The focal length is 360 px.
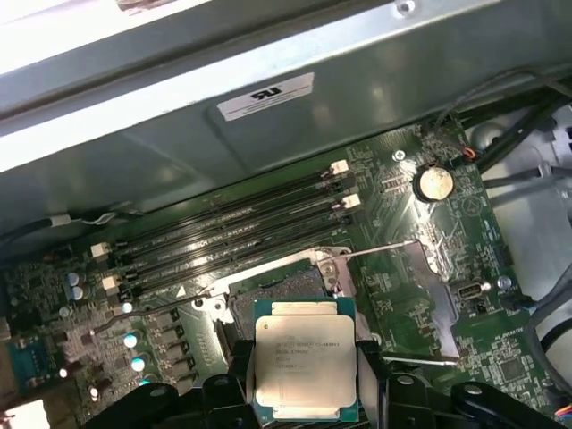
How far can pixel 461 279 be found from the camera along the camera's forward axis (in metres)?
0.217

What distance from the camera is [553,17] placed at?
0.123 m

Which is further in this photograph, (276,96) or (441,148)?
(441,148)

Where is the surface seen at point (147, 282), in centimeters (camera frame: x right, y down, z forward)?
(-8.4, 4.0, 21.8)

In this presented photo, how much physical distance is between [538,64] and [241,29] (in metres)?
0.189

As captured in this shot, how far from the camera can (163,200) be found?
20.9 cm

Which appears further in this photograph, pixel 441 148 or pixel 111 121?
pixel 441 148

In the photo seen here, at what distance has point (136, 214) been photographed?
222 millimetres

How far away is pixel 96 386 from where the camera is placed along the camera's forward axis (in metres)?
0.217

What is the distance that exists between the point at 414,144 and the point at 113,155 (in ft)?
0.568

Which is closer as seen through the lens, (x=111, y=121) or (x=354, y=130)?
(x=111, y=121)

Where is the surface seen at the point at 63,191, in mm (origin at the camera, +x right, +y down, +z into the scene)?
(-88, -11, 141)

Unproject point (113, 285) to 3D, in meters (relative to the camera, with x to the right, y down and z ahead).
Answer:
(-0.098, 0.039, 0.202)

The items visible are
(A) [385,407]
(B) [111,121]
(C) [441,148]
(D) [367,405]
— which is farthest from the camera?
(C) [441,148]

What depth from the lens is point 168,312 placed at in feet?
0.714

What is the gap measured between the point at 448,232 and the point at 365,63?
0.475ft

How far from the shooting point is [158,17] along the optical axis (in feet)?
0.235

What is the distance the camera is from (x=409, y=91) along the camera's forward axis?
15.6 cm

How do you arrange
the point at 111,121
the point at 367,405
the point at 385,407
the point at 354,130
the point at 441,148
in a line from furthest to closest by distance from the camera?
the point at 441,148 > the point at 354,130 > the point at 367,405 > the point at 385,407 > the point at 111,121

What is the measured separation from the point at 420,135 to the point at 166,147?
0.160 m

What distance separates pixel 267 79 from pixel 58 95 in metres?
0.043

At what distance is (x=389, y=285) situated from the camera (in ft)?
0.713

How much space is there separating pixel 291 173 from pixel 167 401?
0.484 ft
